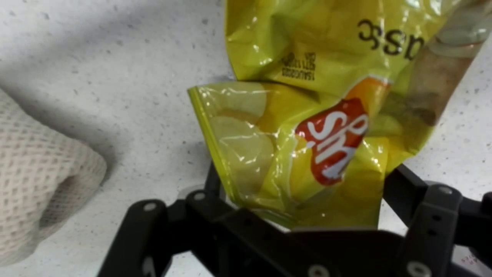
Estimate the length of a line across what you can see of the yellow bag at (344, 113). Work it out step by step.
Real span ~ 9.7 cm
Opposite edges: (196, 113), (441, 113)
Span in the image = 441 - 196 = 245 px
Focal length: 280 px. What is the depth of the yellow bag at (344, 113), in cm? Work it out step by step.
Depth = focal length * real span / span in the image = 280 * 9.7 / 245 = 11.1 cm
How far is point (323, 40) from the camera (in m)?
0.103
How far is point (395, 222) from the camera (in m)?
0.196
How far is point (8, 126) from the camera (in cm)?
12.9
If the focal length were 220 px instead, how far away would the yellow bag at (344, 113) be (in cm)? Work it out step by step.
Depth = focal length * real span / span in the image = 220 * 9.7 / 245 = 8.7 cm
